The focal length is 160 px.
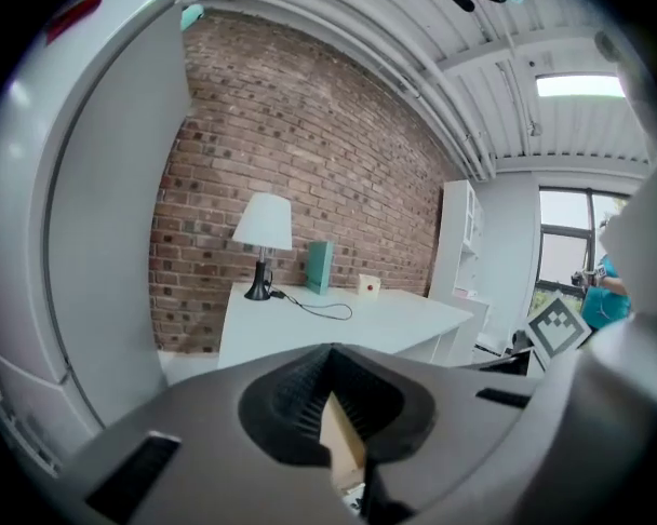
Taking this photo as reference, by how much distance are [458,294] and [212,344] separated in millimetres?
1898

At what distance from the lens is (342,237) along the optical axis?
3.057ft

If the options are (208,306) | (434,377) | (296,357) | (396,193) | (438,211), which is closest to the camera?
(434,377)

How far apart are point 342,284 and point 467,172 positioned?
2725 mm

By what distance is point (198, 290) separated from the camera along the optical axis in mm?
593

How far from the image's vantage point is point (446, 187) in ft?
4.527

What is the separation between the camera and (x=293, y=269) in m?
0.809

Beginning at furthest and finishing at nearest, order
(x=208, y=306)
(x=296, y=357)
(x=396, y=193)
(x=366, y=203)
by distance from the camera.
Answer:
1. (x=396, y=193)
2. (x=366, y=203)
3. (x=208, y=306)
4. (x=296, y=357)

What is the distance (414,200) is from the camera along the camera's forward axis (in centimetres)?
124.7

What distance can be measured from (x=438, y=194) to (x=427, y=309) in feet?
4.461

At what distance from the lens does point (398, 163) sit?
42.80 inches

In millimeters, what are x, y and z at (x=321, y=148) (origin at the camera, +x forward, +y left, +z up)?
(777, 40, 614)

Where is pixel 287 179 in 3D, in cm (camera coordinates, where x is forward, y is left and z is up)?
(72.5, 19.4, 39.7)

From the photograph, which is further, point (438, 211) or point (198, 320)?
point (438, 211)

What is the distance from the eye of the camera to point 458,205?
4.204 ft

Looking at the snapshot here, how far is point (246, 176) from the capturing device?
0.631m

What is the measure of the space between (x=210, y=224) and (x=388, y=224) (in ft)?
3.515

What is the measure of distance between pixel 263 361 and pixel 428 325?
0.642 m

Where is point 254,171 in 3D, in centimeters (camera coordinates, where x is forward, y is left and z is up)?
(64.2, 33.0, 40.9)

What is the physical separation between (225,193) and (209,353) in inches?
29.60

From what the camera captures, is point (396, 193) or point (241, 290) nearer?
point (241, 290)

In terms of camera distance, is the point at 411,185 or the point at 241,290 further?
the point at 411,185

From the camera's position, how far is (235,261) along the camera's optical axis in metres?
0.664
